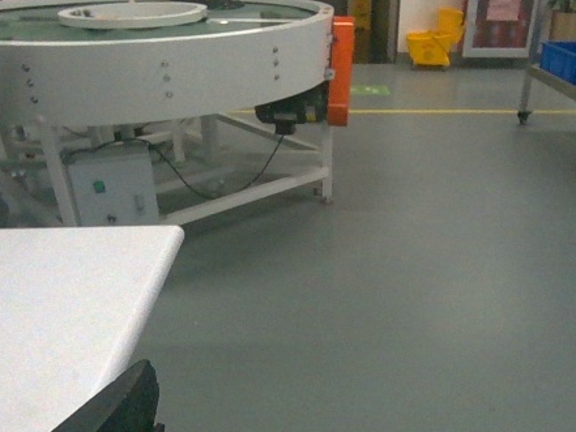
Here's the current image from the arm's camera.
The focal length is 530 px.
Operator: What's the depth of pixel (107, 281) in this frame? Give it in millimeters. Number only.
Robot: 601
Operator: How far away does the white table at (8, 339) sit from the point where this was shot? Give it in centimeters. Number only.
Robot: 52.1
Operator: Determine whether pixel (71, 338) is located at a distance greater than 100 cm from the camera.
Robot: no
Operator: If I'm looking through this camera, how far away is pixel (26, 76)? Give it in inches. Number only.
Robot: 62.7
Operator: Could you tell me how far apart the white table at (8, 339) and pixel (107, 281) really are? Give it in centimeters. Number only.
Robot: 11.4
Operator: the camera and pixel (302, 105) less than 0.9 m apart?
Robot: no
